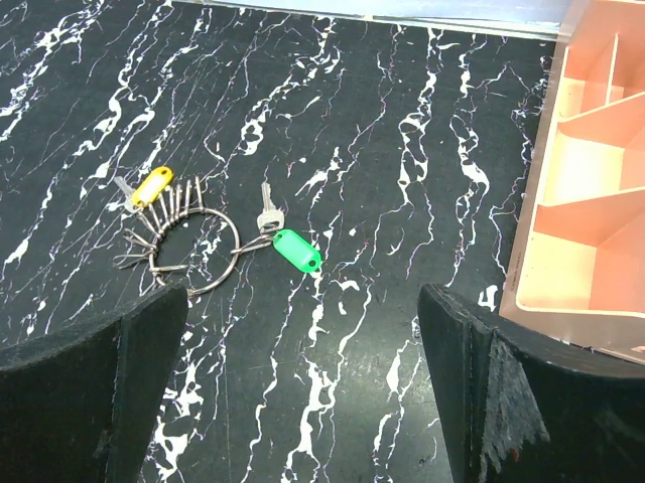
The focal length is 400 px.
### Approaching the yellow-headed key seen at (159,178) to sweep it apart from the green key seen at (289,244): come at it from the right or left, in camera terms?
right

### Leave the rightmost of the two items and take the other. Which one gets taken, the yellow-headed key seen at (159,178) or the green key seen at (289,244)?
the yellow-headed key

